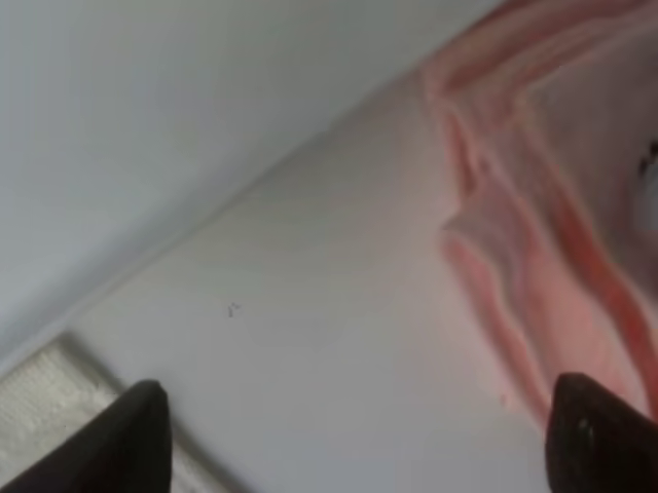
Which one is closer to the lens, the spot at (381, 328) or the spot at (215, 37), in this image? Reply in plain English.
Checking the spot at (381, 328) against the spot at (215, 37), the one with less depth is the spot at (215, 37).
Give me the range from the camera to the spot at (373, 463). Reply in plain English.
Seen from the camera, the spot at (373, 463) lies at a depth of 18.7 cm.
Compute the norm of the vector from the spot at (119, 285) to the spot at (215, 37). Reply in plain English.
The Euclidean distance from the spot at (119, 285) to the spot at (215, 37) measures 6.1 cm.
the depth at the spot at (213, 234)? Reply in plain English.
The estimated depth of the spot at (213, 234) from the camera is 15.3 cm.
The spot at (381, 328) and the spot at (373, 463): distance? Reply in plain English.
In the real scene, the spot at (381, 328) and the spot at (373, 463) are separated by 4.3 cm, point to point.
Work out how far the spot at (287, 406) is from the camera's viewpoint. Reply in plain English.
The distance between the lens and the spot at (287, 406) is 17.2 cm.
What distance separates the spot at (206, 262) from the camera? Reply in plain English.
In this image, the depth of the spot at (206, 262) is roughly 15.4 cm.
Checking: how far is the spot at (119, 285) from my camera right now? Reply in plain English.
The range from the camera to the spot at (119, 285) is 14.7 cm.
